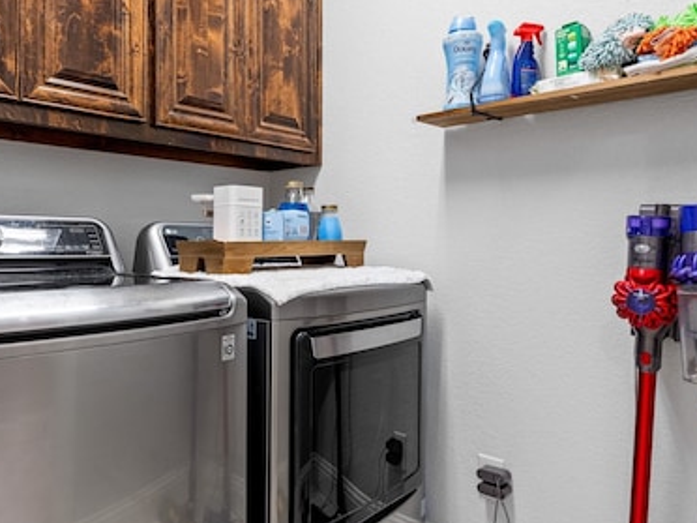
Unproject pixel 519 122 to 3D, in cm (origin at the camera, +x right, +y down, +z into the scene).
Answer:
(51, -42, 179)

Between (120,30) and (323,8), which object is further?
(323,8)

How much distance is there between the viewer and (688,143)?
5.02 ft

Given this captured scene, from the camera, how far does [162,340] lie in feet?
3.70

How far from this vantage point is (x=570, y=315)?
1714 millimetres

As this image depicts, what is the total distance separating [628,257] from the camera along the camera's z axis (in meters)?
1.49

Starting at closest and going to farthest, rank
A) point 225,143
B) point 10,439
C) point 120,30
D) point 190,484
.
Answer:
point 10,439 < point 190,484 < point 120,30 < point 225,143

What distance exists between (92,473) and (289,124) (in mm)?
1426

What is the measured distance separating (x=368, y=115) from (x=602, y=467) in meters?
1.32

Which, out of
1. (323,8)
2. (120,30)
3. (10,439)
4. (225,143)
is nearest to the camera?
(10,439)

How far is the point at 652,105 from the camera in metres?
1.57

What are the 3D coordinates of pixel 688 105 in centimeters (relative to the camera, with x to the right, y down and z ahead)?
(83, -39, 153)

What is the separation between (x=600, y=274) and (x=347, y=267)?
2.40ft

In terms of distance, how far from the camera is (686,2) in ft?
4.94

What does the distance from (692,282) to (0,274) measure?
62.1 inches

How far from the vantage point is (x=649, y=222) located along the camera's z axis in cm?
141

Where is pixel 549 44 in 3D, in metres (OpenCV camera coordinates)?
(0.57, -0.63, 1.71)

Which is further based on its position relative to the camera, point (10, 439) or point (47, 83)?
point (47, 83)

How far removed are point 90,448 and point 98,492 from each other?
0.08 m

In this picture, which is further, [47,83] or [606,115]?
[606,115]

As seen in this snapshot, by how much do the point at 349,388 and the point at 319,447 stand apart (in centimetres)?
17

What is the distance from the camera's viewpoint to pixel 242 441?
4.28 feet

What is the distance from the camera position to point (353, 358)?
155 centimetres
